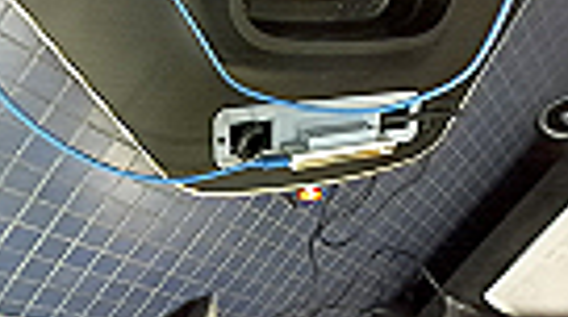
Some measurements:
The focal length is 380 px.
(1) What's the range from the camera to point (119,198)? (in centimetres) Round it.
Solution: 65 cm
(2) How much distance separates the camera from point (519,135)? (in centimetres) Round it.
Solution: 116 cm
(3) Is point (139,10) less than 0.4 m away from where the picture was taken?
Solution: yes
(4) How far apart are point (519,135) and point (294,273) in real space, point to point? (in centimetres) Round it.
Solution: 79 cm
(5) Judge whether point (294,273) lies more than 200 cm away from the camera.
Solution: no
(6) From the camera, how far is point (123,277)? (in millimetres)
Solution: 722 mm
